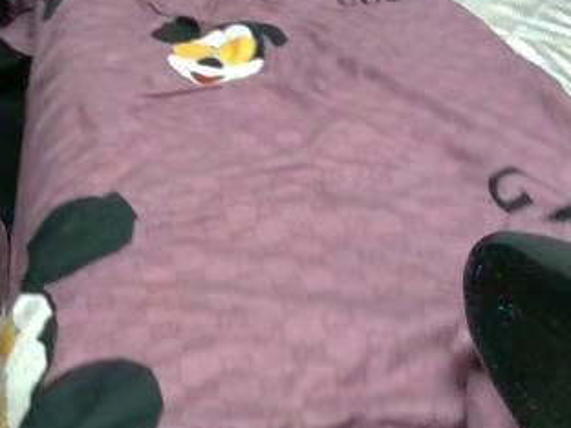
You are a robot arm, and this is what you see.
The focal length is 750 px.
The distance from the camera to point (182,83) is sixty-six centimetres.
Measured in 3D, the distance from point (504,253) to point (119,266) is thirty-six centimetres.
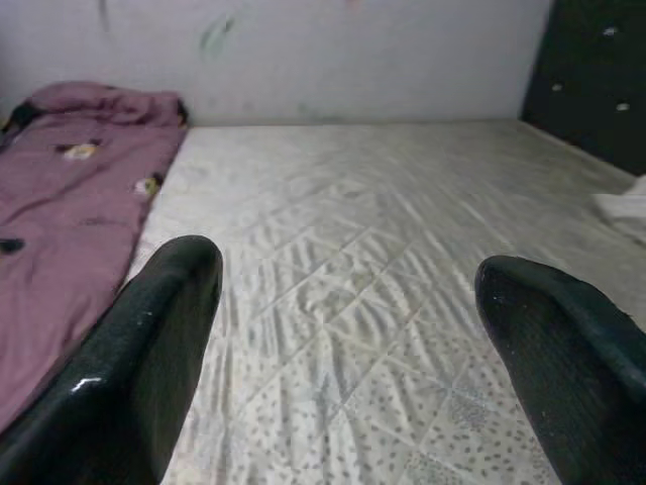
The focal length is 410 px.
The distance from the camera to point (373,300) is sixty-seven centimetres.
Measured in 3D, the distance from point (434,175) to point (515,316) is one hundred eight centimetres.
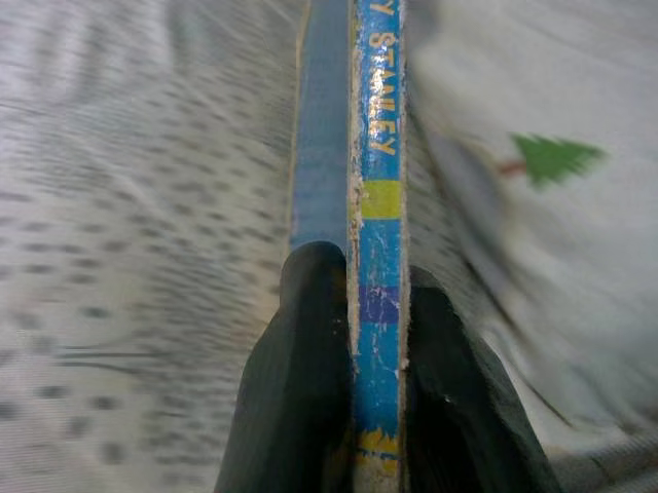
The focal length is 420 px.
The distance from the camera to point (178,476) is sixteen centimetres.
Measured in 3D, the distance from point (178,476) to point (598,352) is twenty-one centimetres.
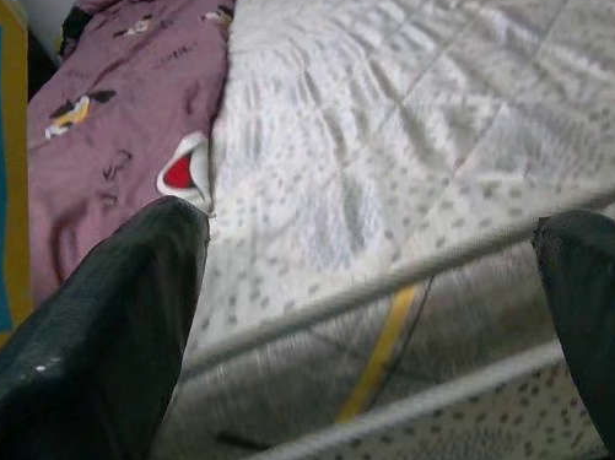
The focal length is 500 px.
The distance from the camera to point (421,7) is sixty-two centimetres.
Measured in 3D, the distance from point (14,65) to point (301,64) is forty-one centimetres.
